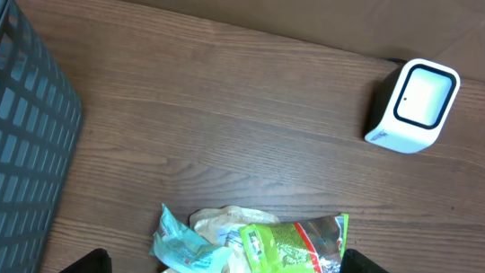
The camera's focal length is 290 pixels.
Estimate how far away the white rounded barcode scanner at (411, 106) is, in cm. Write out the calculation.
True span ~ 14.2 cm
Edge pixels: (397, 151), (427, 60)
Apparent span = sqrt((427 - 397)**2 + (151 - 60)**2) = 96 px
Depth = focal length * true span / apparent span = 290 * 14.2 / 96 = 42.9 cm
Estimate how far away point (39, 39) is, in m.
0.297
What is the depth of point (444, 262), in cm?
46.5
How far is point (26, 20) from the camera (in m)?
0.268
